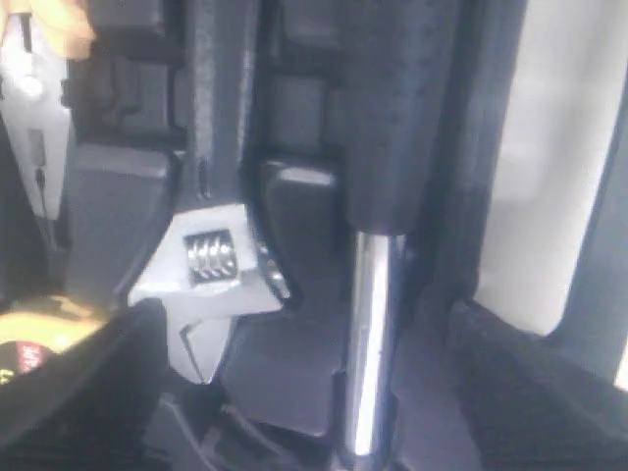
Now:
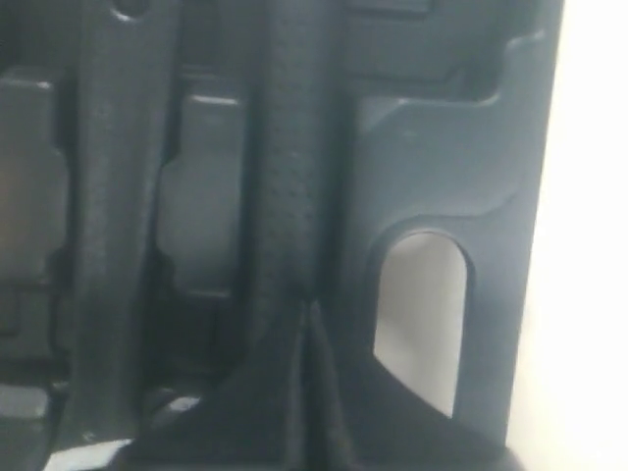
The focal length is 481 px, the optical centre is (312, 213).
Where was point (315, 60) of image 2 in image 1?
out of view
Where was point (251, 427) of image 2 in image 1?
on the gripper
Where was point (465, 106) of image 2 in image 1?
out of view
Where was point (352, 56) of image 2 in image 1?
out of view
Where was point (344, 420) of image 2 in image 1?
on the gripper
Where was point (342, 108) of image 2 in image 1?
out of view
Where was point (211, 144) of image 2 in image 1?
out of view
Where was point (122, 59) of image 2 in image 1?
out of view
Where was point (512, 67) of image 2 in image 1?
out of view
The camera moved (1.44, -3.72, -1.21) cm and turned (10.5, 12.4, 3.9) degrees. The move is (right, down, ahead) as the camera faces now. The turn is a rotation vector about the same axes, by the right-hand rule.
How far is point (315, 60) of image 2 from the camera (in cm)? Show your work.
In image 1: out of view, so can't triangulate
Depth by eye ~ 11.7 cm
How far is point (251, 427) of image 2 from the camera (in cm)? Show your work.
In image 1: it moves with the camera, so can't triangulate
Depth by eye ~ 6.2 cm
